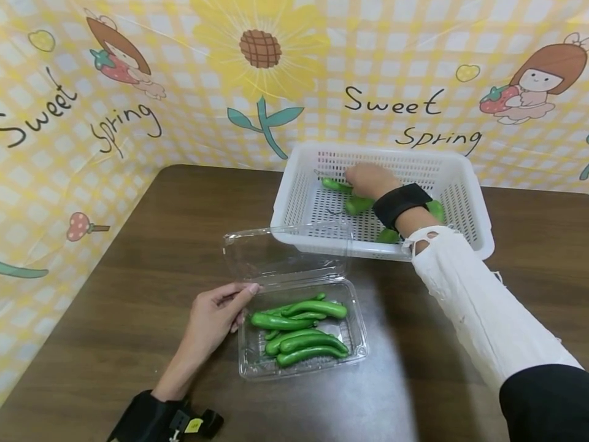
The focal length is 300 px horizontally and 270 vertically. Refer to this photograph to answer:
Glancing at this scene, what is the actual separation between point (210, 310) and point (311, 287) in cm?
15.9

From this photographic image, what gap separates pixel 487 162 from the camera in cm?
58.0

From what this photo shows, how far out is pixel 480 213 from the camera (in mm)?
466

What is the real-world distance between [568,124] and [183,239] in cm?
72.7

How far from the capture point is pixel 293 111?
0.527m

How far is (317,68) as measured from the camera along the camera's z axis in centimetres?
43.8

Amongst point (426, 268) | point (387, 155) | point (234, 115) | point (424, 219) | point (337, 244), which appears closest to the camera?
point (426, 268)

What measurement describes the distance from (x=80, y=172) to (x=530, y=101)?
730 mm

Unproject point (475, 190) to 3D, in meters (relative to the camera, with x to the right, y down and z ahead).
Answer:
(0.319, -0.059, 0.495)

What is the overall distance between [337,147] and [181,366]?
0.483m

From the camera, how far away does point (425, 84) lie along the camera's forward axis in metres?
0.432

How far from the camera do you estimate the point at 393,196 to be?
0.417 metres

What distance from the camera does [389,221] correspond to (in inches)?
16.53

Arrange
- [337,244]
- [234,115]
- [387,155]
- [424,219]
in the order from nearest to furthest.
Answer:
[424,219] < [337,244] < [234,115] < [387,155]

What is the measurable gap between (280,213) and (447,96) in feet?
1.099

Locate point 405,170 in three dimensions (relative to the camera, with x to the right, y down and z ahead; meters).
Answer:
(0.235, -0.118, 0.609)

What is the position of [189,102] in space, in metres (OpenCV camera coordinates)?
(-0.173, -0.221, 0.524)

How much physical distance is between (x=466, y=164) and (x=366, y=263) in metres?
0.287

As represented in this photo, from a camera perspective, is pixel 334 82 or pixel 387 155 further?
pixel 387 155

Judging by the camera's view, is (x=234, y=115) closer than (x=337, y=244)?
No

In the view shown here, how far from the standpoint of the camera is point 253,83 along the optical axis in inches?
18.50

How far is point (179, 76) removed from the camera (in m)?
0.484

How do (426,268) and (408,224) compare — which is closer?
(426,268)
